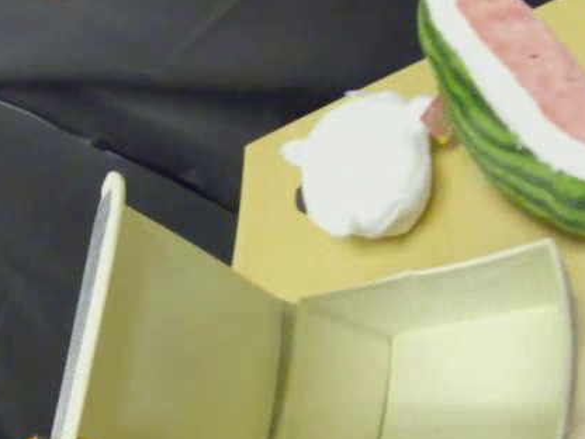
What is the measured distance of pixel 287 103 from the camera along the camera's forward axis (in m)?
0.816

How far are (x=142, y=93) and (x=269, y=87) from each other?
239 millimetres

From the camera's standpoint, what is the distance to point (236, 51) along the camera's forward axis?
715mm

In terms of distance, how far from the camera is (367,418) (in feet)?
1.241

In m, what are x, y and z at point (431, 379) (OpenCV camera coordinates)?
(0.151, 0.161, 0.399)

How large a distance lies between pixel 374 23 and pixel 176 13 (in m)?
0.318

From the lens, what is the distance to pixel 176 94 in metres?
0.798

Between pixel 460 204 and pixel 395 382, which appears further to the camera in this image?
pixel 460 204

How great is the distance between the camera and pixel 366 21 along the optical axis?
64.9 cm

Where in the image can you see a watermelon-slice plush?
(522,104)

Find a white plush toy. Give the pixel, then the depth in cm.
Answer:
(363, 165), 46.5 cm

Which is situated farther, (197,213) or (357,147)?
(197,213)

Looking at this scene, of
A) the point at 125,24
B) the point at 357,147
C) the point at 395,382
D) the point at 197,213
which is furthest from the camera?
the point at 197,213

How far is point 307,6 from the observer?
2.072ft

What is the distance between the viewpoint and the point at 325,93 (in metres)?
0.790

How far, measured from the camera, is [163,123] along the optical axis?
864 millimetres

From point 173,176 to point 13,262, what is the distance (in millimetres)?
423

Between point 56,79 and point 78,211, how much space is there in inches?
12.65

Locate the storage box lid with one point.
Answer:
(92,318)

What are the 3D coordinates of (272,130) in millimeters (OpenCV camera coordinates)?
(-31, -195, 877)
